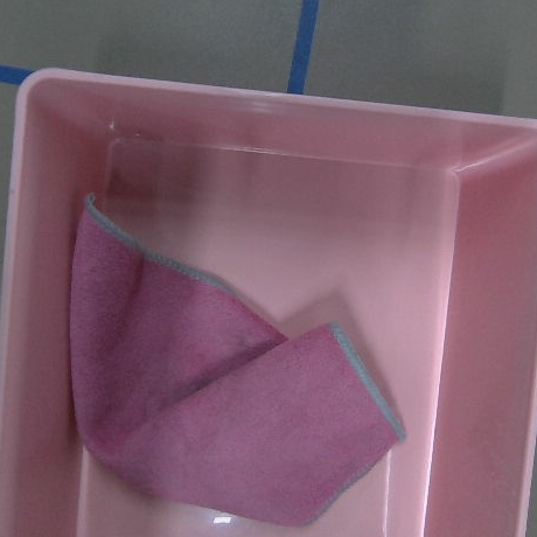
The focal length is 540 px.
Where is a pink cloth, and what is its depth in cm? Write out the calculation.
Location: (223, 420)
Edge pixels: (70, 321), (365, 474)
Apparent size = √((365 - 70)² + (474 - 321)²) = 332 px
True size ≈ 19.9 cm
Depth = focal length × true size / apparent size = 540 × 19.9 / 332 = 32.4 cm
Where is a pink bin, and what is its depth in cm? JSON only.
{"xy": [283, 104], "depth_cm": 24.0}
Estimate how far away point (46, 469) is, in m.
0.29
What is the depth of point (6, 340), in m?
0.24
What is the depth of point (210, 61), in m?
0.34
